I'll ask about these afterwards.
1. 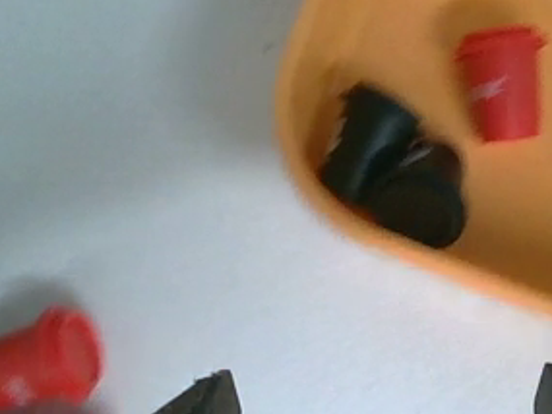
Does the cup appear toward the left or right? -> right
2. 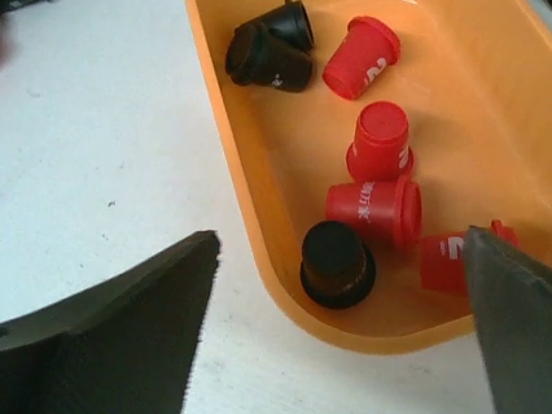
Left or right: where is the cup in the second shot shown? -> right
